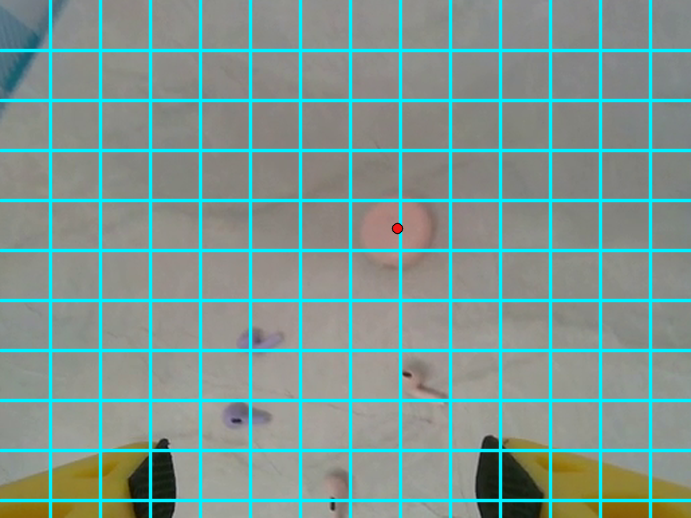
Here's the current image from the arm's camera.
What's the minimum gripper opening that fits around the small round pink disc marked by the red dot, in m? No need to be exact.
0.05
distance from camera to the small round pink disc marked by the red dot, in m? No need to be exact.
0.35
